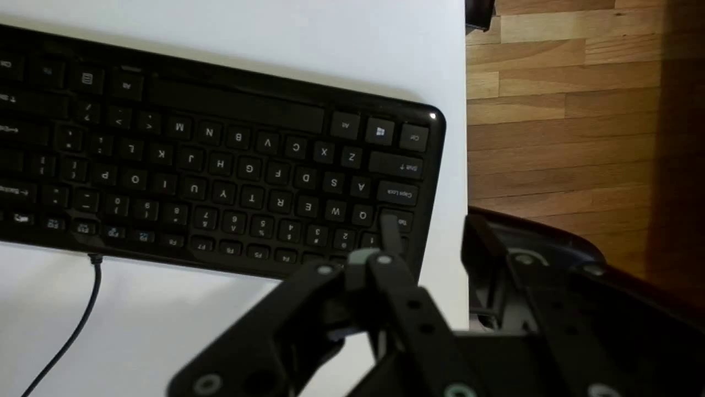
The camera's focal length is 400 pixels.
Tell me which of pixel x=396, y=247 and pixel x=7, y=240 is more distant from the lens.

pixel x=7, y=240

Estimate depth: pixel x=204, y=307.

30.1 cm

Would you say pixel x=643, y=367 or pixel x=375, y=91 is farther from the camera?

pixel x=375, y=91

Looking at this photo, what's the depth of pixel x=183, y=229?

27.5 cm

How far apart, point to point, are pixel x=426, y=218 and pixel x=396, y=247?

15.2 cm

